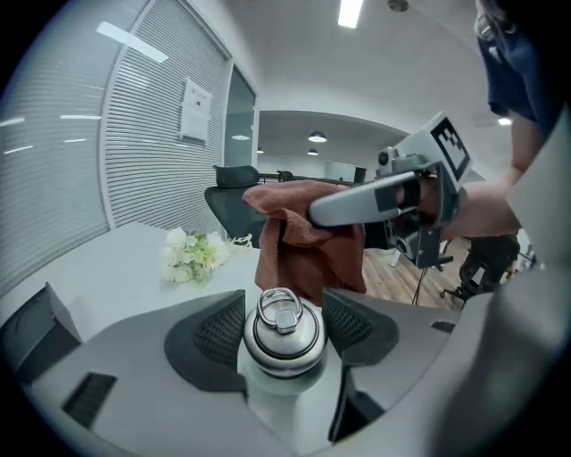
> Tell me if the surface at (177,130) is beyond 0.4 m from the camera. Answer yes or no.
Yes
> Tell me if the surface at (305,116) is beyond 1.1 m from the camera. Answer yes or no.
Yes
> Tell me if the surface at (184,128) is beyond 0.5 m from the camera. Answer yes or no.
Yes
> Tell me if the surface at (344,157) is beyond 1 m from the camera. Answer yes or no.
Yes
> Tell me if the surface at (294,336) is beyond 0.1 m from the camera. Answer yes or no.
No
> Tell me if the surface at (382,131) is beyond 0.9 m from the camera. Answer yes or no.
Yes
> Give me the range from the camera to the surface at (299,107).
Roughly 1.85 m from the viewpoint.
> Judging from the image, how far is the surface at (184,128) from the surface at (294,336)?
Looks like 1.24 m.
